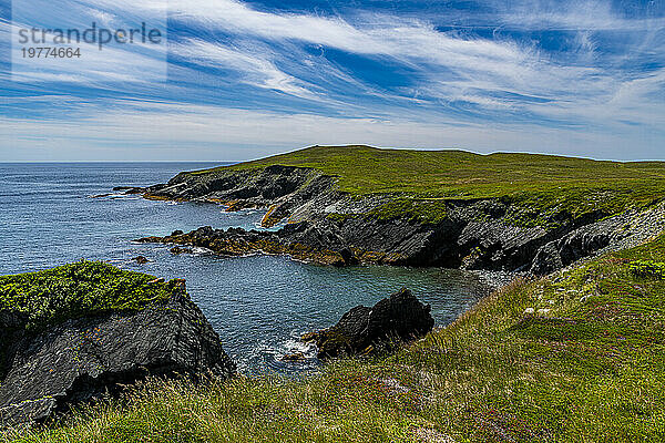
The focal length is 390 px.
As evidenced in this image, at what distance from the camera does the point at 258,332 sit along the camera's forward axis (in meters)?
29.8

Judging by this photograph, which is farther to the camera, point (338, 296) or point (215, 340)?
point (338, 296)

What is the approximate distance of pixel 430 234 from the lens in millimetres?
53875

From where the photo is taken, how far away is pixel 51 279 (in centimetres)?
1975

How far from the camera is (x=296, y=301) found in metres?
37.1

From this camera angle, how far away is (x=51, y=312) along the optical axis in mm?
18578

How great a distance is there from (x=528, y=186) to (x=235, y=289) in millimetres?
52537

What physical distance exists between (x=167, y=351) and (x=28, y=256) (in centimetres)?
5484

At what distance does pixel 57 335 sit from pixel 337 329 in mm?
16176

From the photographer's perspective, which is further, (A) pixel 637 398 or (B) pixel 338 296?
(B) pixel 338 296

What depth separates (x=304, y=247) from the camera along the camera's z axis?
59.1 m

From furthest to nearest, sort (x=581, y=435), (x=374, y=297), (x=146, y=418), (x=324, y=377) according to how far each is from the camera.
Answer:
1. (x=374, y=297)
2. (x=324, y=377)
3. (x=146, y=418)
4. (x=581, y=435)

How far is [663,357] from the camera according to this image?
12.2 meters

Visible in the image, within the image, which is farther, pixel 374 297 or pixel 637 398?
pixel 374 297

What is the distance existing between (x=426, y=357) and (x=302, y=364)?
1159 cm

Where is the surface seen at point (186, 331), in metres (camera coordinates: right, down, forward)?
(-6.88, 5.20, 18.44)

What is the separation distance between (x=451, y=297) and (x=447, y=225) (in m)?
19.6

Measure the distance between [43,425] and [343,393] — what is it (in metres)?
10.8

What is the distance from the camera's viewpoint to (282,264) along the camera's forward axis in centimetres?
5184

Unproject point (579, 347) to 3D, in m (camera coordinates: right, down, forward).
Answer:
(8.86, 4.52, 14.04)

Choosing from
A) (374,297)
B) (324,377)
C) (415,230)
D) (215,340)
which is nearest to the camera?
(324,377)

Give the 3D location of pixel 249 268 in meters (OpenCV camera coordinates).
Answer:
(-10.42, 5.95, 49.34)

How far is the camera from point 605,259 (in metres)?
24.5
